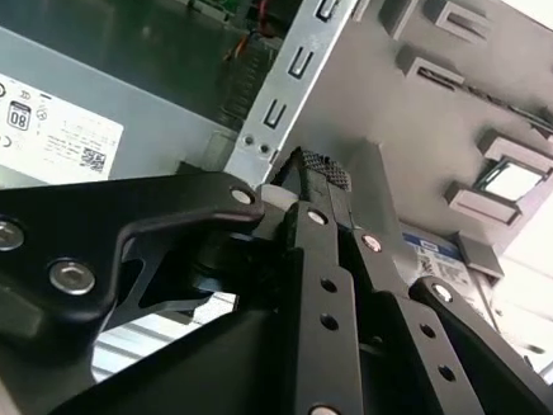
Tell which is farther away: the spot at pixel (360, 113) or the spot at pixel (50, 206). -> The spot at pixel (360, 113).
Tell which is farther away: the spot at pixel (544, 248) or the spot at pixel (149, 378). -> The spot at pixel (544, 248).
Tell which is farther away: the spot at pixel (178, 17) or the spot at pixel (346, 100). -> The spot at pixel (346, 100).
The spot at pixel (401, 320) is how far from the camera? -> ~9.6 centimeters.
